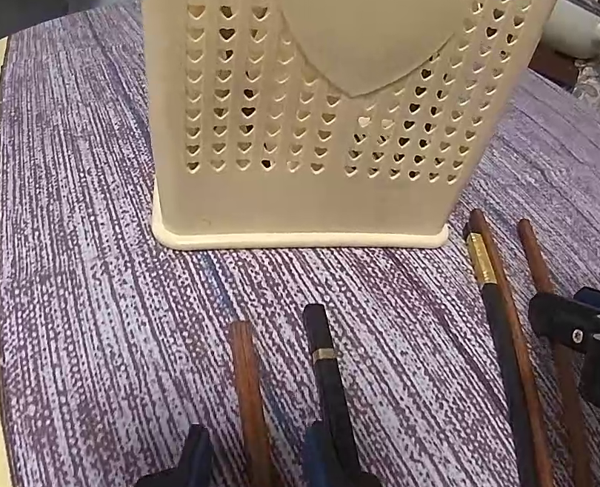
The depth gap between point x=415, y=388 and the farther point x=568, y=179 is 14.9 cm.
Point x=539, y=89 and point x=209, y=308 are 47.9 cm apart.
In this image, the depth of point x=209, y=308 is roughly 15.8 cm.
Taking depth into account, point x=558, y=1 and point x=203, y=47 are 74.5 cm apart.
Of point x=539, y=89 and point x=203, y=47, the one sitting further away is point x=539, y=89.
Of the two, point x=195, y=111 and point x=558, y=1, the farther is point x=558, y=1.
